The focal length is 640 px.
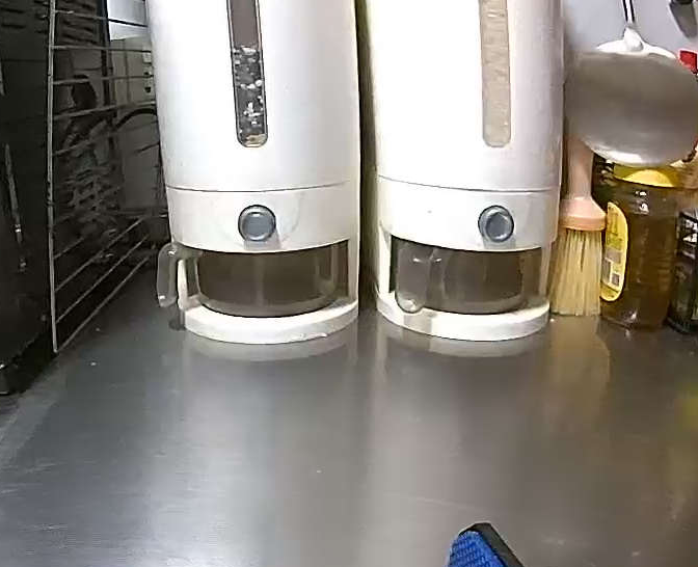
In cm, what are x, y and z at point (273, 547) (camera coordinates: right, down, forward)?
(-2.9, 11.2, 25.4)

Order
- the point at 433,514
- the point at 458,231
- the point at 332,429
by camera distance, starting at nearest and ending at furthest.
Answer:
the point at 433,514 < the point at 332,429 < the point at 458,231

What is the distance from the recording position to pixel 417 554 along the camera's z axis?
0.832 feet

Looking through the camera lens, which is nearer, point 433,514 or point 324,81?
point 433,514

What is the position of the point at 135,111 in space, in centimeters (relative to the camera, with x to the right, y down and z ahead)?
(-22.5, -19.4, 65.5)

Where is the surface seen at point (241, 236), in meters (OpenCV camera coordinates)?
(-0.071, -0.032, 0.423)

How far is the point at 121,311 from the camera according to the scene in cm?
54.1

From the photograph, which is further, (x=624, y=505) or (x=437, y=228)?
(x=437, y=228)

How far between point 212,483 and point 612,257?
0.390 meters

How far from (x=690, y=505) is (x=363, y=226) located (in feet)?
1.134

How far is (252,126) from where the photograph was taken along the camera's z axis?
0.402 m

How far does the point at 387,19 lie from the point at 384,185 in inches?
5.04

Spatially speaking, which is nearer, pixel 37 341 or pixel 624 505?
pixel 624 505

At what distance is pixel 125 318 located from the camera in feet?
1.712

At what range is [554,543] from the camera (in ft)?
0.852

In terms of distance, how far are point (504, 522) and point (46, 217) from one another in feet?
1.081

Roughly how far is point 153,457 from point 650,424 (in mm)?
302

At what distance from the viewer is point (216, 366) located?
1.417 ft

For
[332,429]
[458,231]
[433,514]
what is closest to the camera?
[433,514]

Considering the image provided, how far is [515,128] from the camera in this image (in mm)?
424

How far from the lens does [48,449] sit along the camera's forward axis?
0.315m

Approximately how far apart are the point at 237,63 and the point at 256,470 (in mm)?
251

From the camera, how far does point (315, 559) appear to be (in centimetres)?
24.7
